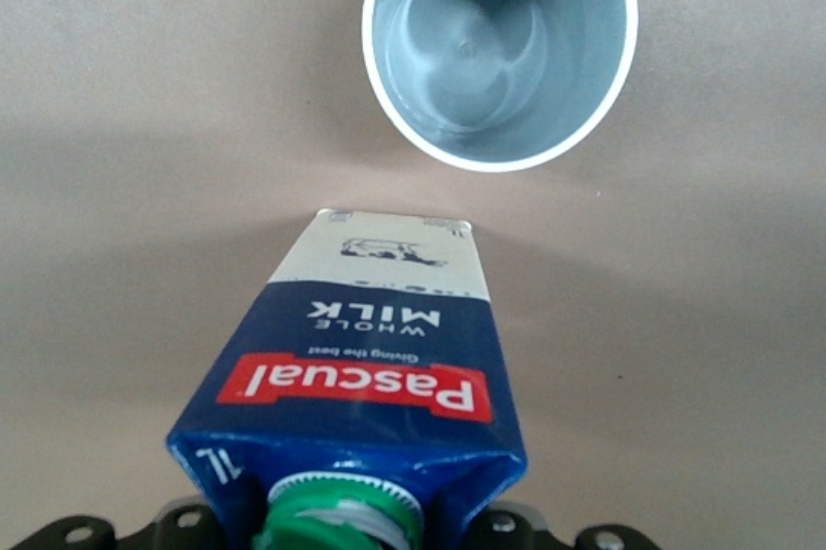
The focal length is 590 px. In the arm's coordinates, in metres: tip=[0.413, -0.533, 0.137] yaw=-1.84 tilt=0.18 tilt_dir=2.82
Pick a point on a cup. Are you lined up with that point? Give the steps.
Cup: pixel (500, 29)
Going straight down, the gripper lands at: (379, 314)
Gap right in the image ~ 0.056 m
Gap up in the image ~ 0.135 m
Image right, in the arm's axes = (cos(yaw), sin(yaw)) = (cos(-1.84), sin(-1.84)) = (-0.266, -0.964)
Image up, in the arm's axes = (-sin(yaw), cos(yaw)) = (0.964, -0.266)
Move = gap right * image right + gap up * image up = 0.056 * (-0.266, -0.964) + 0.135 * (0.964, -0.266) = (0.115, -0.090) m
Goal = tip + move = (0.413, -0.533) + (0.115, -0.090) = (0.528, -0.623) m
Distance to move = sqrt(0.115**2 + (-0.090)**2) = 0.146 m
Lined up (within 0.02 m)? 0.146 >= 0.02, so no
